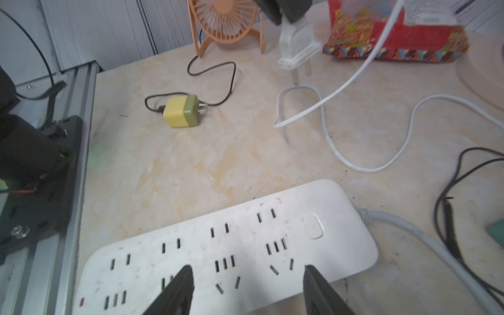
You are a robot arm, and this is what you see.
To be level with the power strip located at (232, 239), the gripper must still advance four centimetres.
In the plane perpendicular to the gripper's axis, the tool must move to align with the pale plug located at (297, 46) by three centimetres right and ten centimetres up.
Aligning the TCP with the power strip located at (232, 239) requires a shift to the left.
The pale plug located at (297, 46) has a depth from the camera of eleven centimetres.
